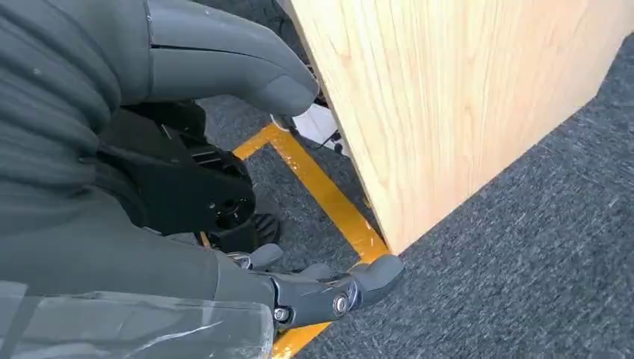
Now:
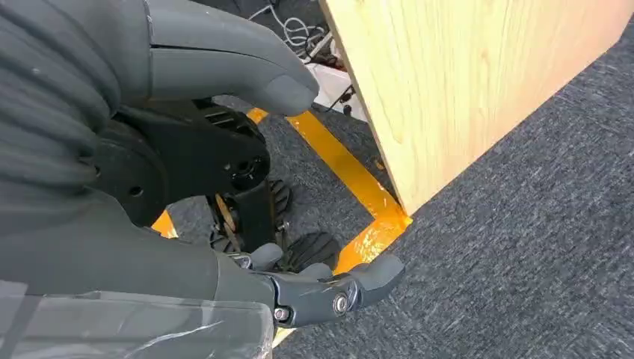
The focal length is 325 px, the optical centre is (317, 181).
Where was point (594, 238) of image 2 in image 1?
[577, 287]
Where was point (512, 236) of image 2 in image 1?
[497, 282]
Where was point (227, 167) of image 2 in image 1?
[212, 205]
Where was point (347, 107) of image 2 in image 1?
[338, 145]
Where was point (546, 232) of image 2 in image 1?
[530, 279]
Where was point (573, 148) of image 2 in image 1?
[555, 196]
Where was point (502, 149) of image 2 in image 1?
[488, 193]
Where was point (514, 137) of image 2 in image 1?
[498, 182]
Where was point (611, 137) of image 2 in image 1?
[591, 187]
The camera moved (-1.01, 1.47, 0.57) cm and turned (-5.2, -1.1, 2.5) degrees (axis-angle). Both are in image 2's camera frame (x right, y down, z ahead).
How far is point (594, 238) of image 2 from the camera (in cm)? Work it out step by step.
Match in image 1: (577, 287)
Lens distortion: small
Corrected for the turn = (577, 287) rotated by (5.2, 1.1, -2.5) degrees = (585, 245)
Parallax in x = 585 - 594 = -9 px, too small to triangulate
Estimated depth ≈ 52.8 cm
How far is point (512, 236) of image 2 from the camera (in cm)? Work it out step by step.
Match in image 1: (497, 282)
Lens distortion: small
Corrected for the turn = (497, 282) rotated by (5.2, 1.1, -2.5) degrees = (505, 243)
Parallax in x = 505 - 512 = -7 px, too small to triangulate
Estimated depth ≈ 56.6 cm
